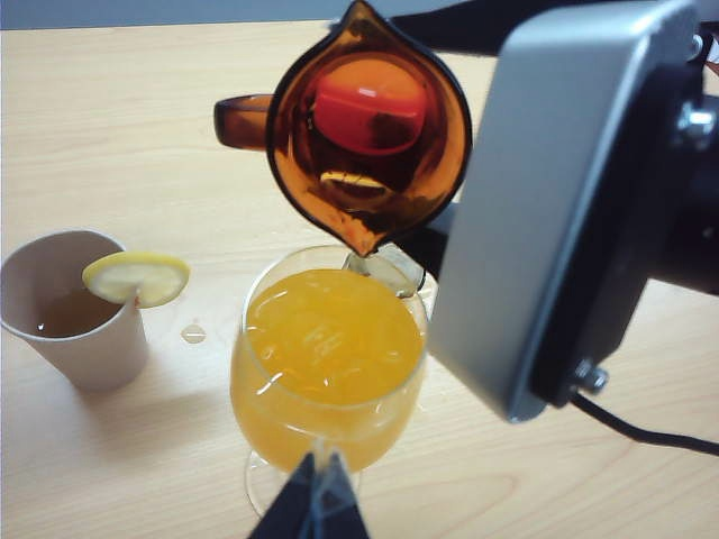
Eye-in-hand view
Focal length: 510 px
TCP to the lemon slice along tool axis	18 cm
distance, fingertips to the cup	10 cm
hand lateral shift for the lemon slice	left by 12 cm
